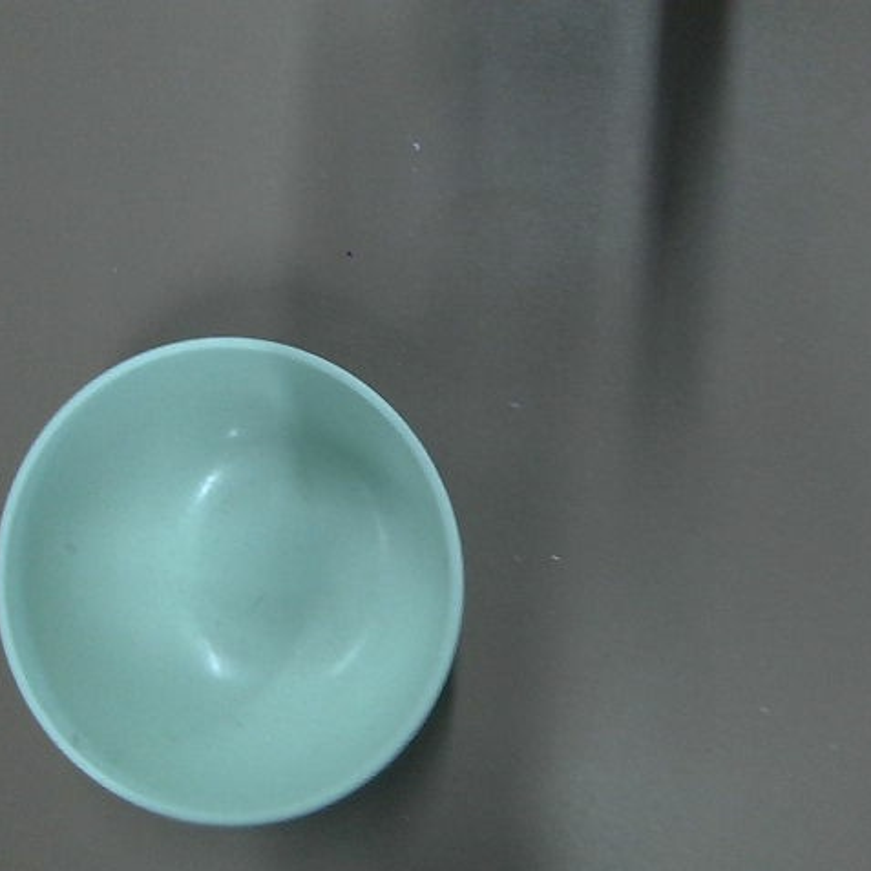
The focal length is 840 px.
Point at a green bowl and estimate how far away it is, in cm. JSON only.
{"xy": [227, 565], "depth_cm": 29.4}
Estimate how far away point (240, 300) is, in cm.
29.7
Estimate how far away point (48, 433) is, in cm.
24.9
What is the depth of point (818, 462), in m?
0.278
